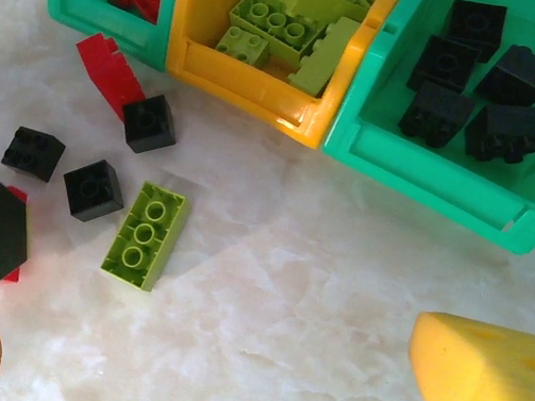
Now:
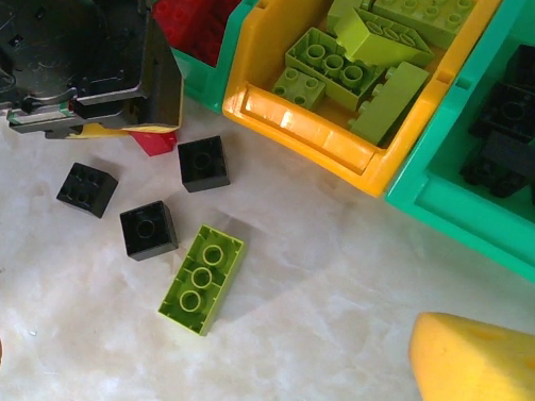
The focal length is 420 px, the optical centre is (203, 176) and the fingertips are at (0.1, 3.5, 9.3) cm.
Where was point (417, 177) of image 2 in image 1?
[350, 124]
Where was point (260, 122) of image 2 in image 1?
[201, 79]
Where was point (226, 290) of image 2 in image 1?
[169, 246]
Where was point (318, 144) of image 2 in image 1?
[258, 98]
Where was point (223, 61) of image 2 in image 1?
[163, 17]
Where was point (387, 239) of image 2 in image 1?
[328, 193]
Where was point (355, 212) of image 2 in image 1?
[298, 167]
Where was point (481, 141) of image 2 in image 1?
[416, 93]
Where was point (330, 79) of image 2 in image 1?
[272, 36]
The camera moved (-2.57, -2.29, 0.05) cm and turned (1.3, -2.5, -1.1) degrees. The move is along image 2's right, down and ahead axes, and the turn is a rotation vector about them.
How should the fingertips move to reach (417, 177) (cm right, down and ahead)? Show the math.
In image 1: (350, 124)
Lens distortion: small
Without the rotation = (350, 124) rotated by (-1.3, 2.5, 1.1) degrees = (371, 136)
Parallax in x = 371 - 417 = -46 px
Pixels from centre = 371 - 203 = 168 px
Depth = (focal length * move right - pixels from centre * move ahead) / parallax = (420 * (-2.57) - 168 * 0.05) / (-46) = (-1079.4 - 8.4) / (-46) = -1087.8 / (-46) = 23.6 cm
Right of the camera = (x - centre x) * depth / focal length = (417 - 203) * 23.6 / 420 = 12.0 cm
Down from the camera = (y - centre y) * depth / focal length = (177 - 176) * 23.6 / 420 = 0.1 cm
From the fingertips = (right, down, depth) - fingertips = (12.0, 0.1, 23.6) - (0.1, 3.5, 9.3) = (11.9, -3.4, 14.3) cm
Between the fingers? no
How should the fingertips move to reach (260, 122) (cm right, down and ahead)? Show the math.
In image 1: (201, 79)
Lens distortion: small
Without the rotation = (201, 79) rotated by (-1.3, 2.5, 1.1) degrees = (221, 89)
Parallax in x = 221 - 260 = -39 px
Pixels from centre = 221 - 203 = 18 px
Depth = (focal length * move right - pixels from centre * move ahead) / parallax = (420 * (-2.57) - 18 * 0.05) / (-39) = (-1079.4 - 0.9) / (-39) = -1080.3 / (-39) = 27.7 cm
Right of the camera = (x - centre x) * depth / focal length = (260 - 203) * 27.7 / 420 = 3.8 cm
Down from the camera = (y - centre y) * depth / focal length = (122 - 176) * 27.7 / 420 = -3.6 cm
From the fingertips = (right, down, depth) - fingertips = (3.8, -3.6, 27.7) - (0.1, 3.5, 9.3) = (3.7, -7.1, 18.4) cm
Between the fingers? no
